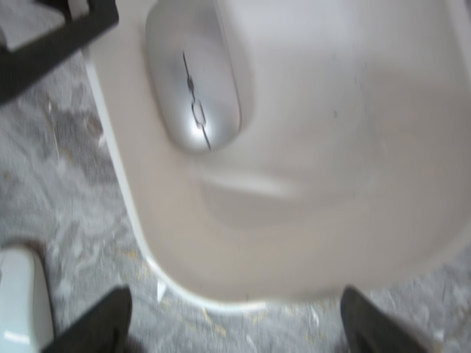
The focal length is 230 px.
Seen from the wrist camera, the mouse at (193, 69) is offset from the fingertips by 3 cm to the left.
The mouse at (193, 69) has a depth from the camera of 15 cm.
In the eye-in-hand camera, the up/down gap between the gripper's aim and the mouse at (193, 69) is 8 cm up.
